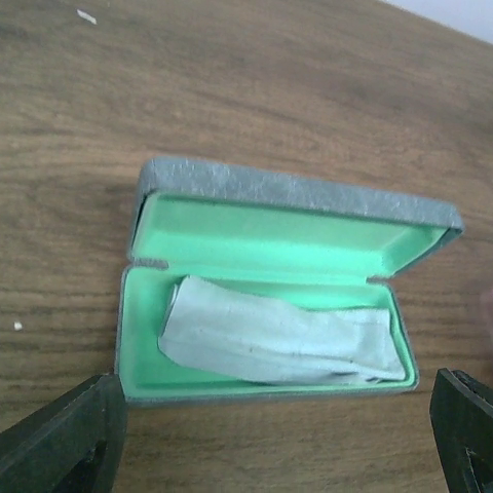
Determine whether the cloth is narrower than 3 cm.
No.
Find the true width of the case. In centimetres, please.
10.6
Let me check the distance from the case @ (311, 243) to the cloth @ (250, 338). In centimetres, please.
6.2
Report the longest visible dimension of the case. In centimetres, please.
16.2
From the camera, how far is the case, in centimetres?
22.5
